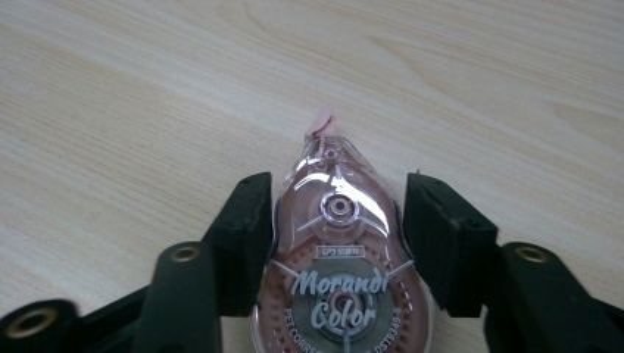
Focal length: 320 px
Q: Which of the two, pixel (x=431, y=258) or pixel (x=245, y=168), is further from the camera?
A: pixel (x=245, y=168)
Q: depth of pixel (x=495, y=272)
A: 6.6 centimeters
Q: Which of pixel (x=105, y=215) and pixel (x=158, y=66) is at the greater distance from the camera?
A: pixel (x=158, y=66)
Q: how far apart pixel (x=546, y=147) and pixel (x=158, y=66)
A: 16.9 centimeters
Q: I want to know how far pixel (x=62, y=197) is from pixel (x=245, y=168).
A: 6.6 centimeters
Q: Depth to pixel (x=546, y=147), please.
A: 12.8 centimeters
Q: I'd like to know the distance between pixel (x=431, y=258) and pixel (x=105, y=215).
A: 10.7 centimeters
